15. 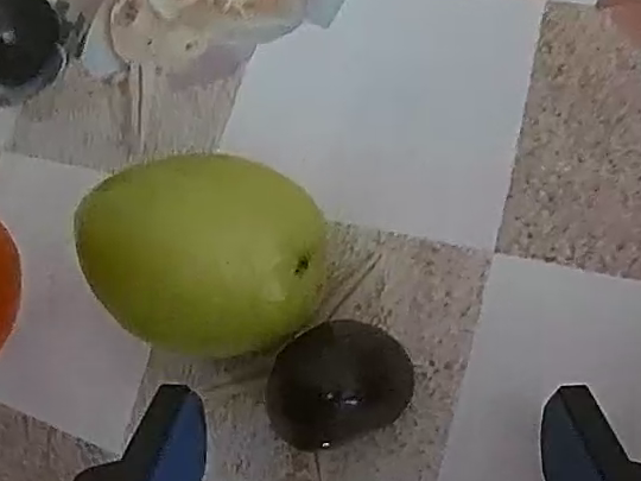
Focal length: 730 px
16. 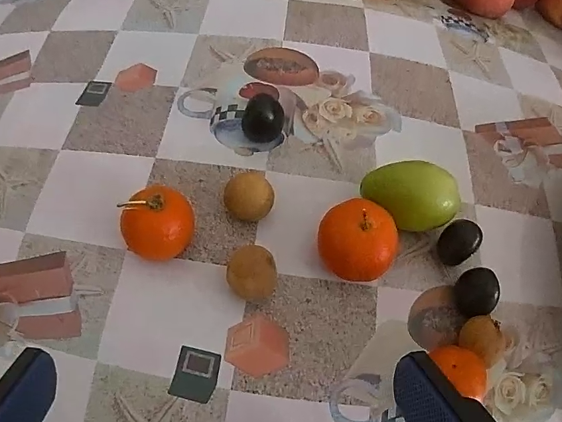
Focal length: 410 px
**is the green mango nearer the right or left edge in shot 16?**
right

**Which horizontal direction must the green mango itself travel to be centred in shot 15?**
right

